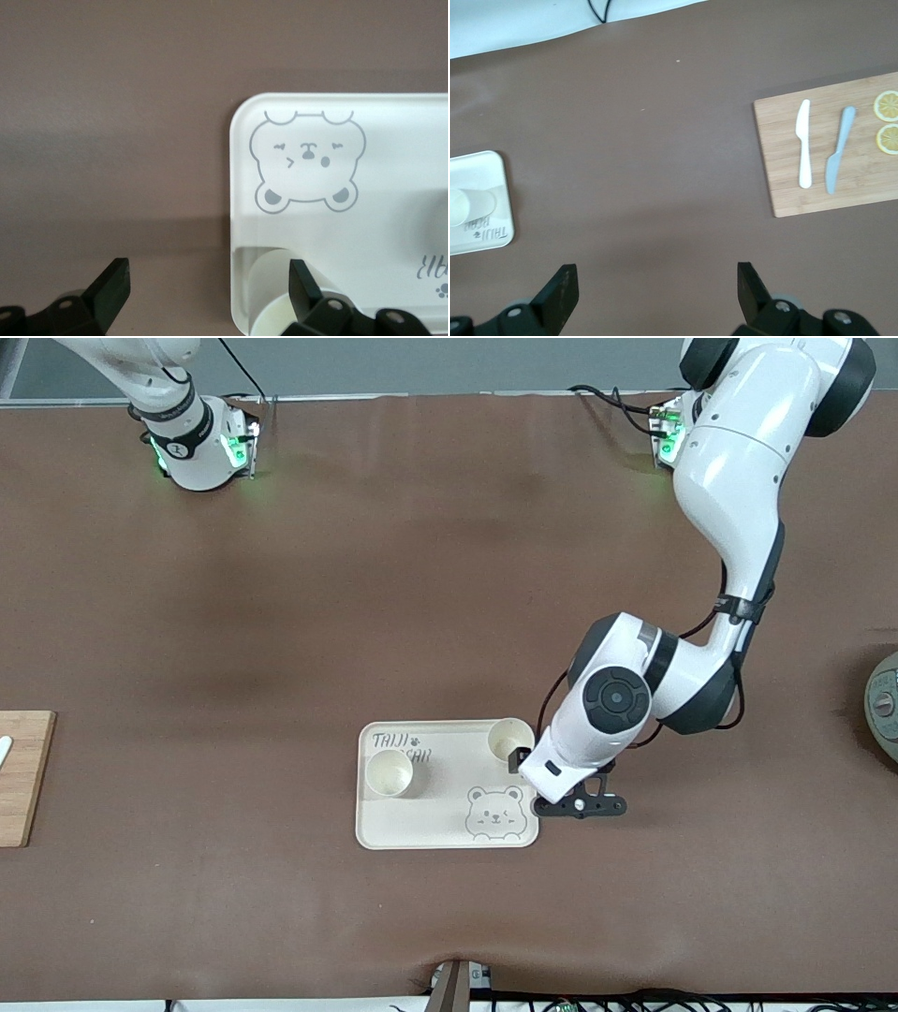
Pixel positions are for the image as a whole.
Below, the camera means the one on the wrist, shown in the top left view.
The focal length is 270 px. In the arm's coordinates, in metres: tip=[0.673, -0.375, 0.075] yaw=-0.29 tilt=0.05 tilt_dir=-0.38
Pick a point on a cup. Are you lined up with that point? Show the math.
Cup: at (277, 291)
Going straight down, the gripper lands at: (210, 231)
Error right in the picture ≈ 0.047 m
Error up in the picture ≈ -0.024 m
Picture right, in the arm's axes = (cos(yaw), sin(yaw)) = (cos(-0.29), sin(-0.29)) = (0.958, -0.286)
Picture up, in the arm's axes = (-sin(yaw), cos(yaw)) = (0.286, 0.958)
Move = error right * picture right + error up * picture up = 0.047 * (0.958, -0.286) + (-0.024) * (0.286, 0.958) = (0.038, -0.036) m
New position = tip + move = (0.673, -0.375) + (0.038, -0.036) = (0.711, -0.411) m
Length of the move = sqrt(0.038^2 + (-0.036)^2) = 0.052 m
Lined up (within 0.02 m)? 0.052 >= 0.02, so no
